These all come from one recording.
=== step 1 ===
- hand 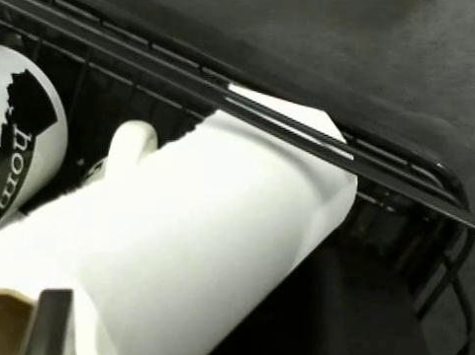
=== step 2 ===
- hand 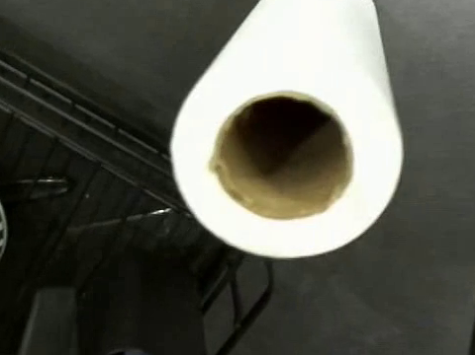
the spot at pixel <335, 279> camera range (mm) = 458
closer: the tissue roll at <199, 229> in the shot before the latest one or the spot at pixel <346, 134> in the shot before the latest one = tissue roll at <199, 229> in the shot before the latest one
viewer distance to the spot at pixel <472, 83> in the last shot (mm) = 415
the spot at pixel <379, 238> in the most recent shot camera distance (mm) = 447
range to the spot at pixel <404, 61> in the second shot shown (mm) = 412
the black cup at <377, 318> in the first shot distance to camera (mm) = 299
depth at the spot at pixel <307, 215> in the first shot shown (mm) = 283
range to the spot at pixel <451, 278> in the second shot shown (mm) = 454
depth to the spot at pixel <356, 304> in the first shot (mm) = 302
